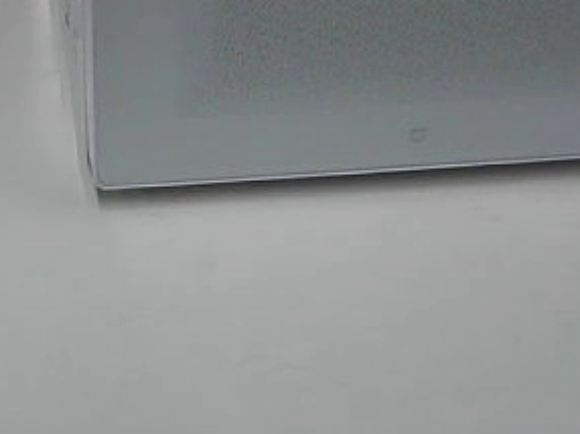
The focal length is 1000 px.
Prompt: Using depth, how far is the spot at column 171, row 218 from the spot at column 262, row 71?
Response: 98 millimeters

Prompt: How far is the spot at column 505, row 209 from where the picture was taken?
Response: 575 millimeters

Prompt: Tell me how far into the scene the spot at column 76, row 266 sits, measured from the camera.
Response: 508 millimeters

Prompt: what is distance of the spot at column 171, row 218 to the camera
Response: 543 millimeters

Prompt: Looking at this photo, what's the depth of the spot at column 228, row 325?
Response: 491 millimeters

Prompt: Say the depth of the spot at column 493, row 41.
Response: 522 millimeters

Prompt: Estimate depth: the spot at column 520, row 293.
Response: 529 millimeters

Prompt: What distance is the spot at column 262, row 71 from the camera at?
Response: 499 millimeters

